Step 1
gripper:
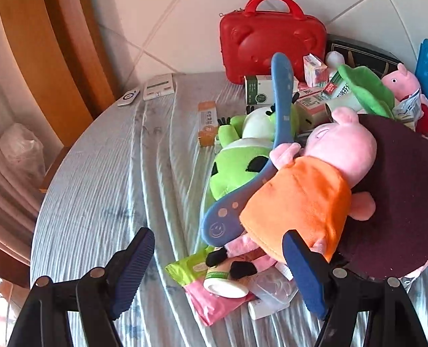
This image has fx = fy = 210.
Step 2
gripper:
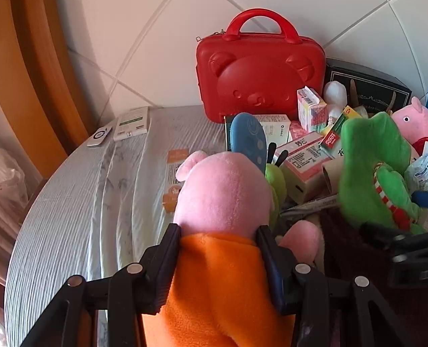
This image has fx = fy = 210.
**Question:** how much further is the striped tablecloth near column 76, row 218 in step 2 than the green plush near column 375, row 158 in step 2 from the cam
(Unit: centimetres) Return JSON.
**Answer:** {"answer_cm": 18}

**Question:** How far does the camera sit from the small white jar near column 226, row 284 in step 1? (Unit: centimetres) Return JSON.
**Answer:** {"answer_cm": 19}

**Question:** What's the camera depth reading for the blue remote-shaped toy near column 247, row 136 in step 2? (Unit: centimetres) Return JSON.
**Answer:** {"answer_cm": 19}

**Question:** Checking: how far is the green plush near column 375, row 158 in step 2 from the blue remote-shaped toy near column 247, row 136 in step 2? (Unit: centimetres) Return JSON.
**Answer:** {"answer_cm": 15}

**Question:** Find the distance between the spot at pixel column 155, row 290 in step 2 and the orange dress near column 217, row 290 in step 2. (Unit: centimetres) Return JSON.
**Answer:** {"answer_cm": 3}

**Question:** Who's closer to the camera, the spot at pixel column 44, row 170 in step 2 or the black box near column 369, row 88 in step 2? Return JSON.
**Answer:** {"answer": "black box near column 369, row 88 in step 2"}

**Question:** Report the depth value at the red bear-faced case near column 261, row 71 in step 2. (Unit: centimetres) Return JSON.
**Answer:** {"answer_cm": 38}

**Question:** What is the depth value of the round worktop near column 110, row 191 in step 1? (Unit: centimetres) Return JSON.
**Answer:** {"answer_cm": 39}

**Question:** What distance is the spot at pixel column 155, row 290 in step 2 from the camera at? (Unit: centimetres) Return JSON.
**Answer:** {"answer_cm": 7}

